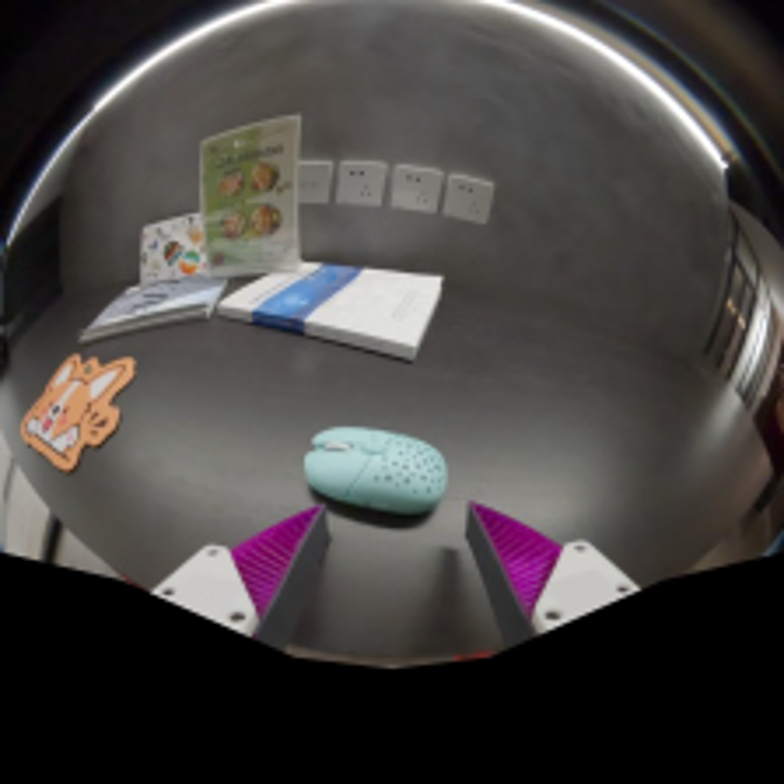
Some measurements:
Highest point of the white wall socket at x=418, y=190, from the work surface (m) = 0.227
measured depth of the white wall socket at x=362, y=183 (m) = 0.472
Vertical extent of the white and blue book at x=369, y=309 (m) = 0.034
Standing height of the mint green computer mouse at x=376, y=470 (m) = 0.033
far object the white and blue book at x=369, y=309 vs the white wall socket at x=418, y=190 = white wall socket
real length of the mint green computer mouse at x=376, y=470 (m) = 0.102
